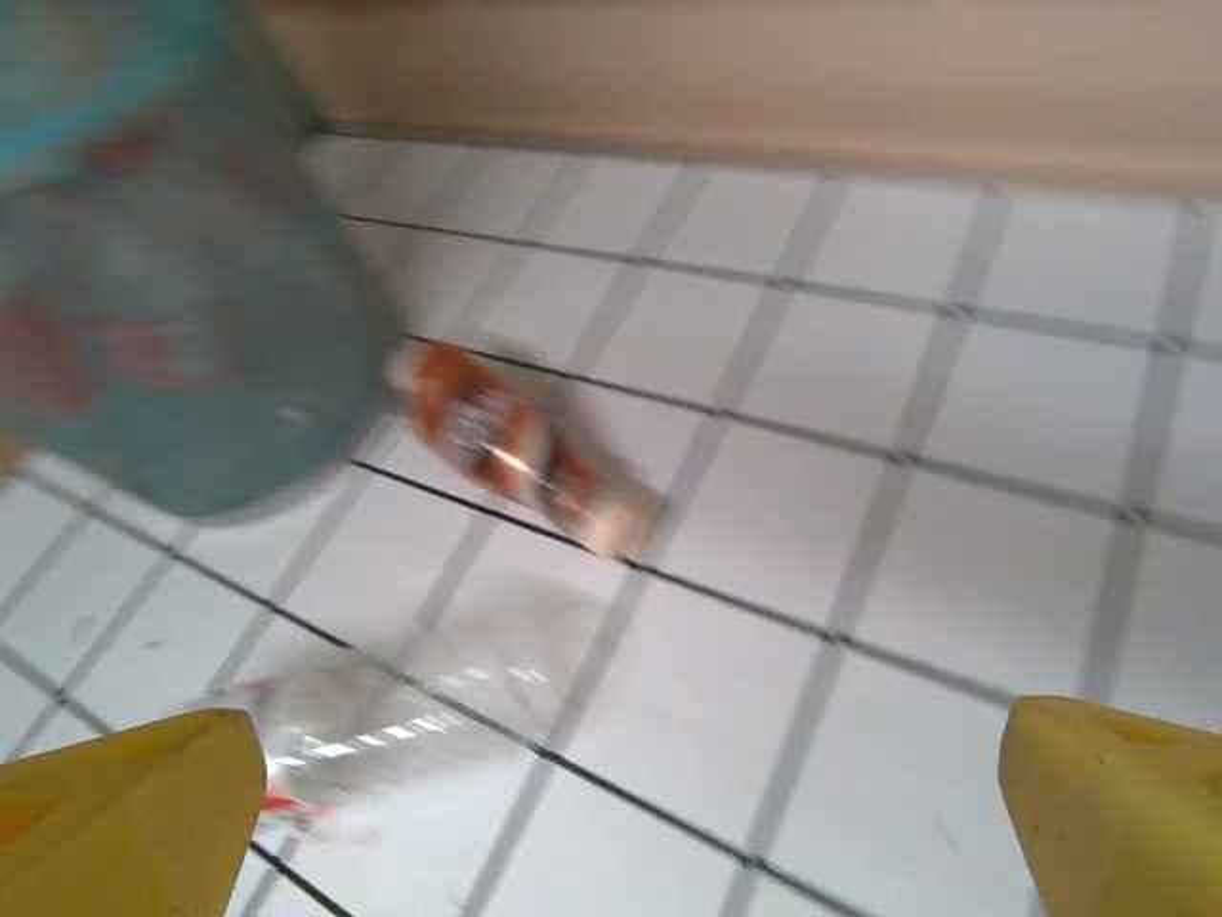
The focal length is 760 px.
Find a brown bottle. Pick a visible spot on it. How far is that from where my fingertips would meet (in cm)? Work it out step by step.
Where the fingertips would meet: at (627, 745), depth ≈ 9.3 cm
Brown bottle: at (506, 447), depth ≈ 38.6 cm
Ahead = object depth − fingertip depth = 38.6 − 9.3 = 29.3 cm
Right of the fingertips ≈ -5.5 cm
Down from the fingertips ≈ -4.4 cm
Total distance = √(ahead² + right² + down²) = √(29.3² + (-5.5)² + (-4.4)²) = 30.1 cm
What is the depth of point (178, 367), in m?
0.370
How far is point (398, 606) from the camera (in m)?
0.413
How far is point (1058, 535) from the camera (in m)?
0.336
